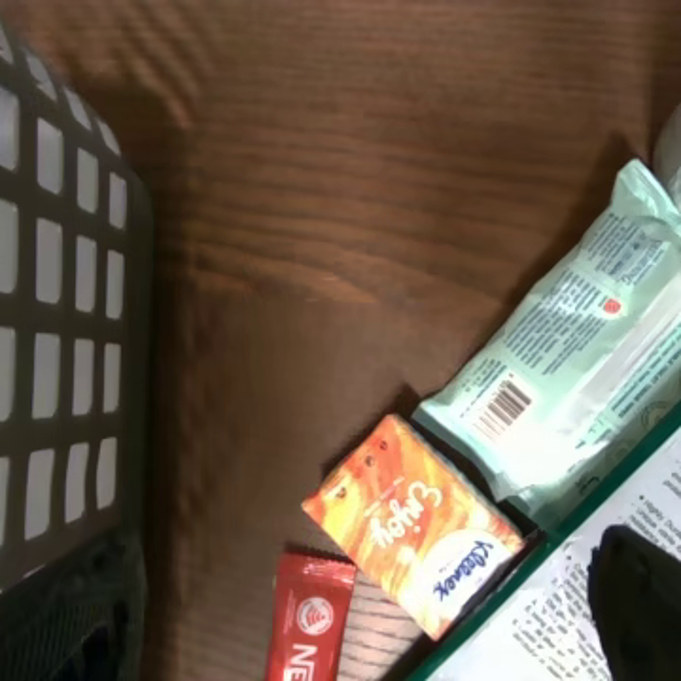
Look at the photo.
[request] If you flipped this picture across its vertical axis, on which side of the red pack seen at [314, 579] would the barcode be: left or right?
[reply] Left
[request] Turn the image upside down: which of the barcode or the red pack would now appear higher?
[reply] The red pack
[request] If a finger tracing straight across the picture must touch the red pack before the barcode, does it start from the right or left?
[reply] Left
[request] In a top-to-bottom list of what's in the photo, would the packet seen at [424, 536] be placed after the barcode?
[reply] Yes
